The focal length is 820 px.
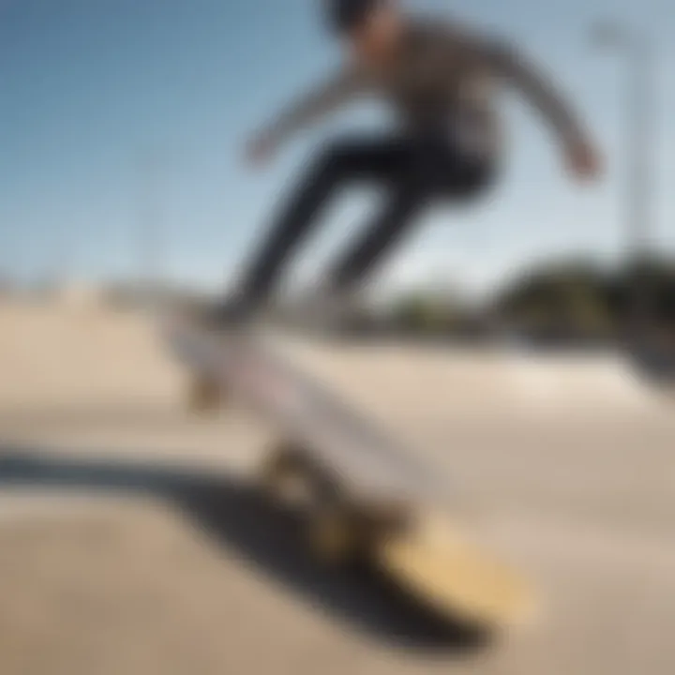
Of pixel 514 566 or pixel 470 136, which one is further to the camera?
pixel 514 566

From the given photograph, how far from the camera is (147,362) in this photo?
25.2ft

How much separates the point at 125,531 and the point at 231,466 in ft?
3.91

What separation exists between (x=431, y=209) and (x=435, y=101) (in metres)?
0.30

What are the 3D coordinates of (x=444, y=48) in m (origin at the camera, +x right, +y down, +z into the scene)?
(0.30, -0.80, 2.28)

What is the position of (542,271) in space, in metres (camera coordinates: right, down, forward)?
(2.62, -0.85, 10.53)

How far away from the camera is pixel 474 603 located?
7.72 feet

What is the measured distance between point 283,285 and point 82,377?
16.7 ft

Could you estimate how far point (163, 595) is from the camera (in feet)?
7.23

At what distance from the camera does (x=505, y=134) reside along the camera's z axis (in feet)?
7.70

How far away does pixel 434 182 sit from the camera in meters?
2.27

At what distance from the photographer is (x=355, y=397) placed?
24.1ft

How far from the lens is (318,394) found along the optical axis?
2.84 m

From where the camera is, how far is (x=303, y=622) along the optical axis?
2.24 metres

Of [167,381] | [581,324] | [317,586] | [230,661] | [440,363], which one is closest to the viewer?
[230,661]

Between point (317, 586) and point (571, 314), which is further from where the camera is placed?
point (571, 314)

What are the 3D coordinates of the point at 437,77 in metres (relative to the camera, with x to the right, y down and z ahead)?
(0.28, -0.74, 2.33)

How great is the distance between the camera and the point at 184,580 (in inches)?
90.4

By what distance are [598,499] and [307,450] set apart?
2211 mm

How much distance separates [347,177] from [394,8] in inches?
18.6

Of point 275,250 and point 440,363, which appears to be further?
point 440,363

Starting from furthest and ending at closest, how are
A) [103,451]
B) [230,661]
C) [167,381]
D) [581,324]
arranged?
[581,324] > [167,381] > [103,451] > [230,661]

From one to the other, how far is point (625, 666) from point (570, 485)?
85.8 inches
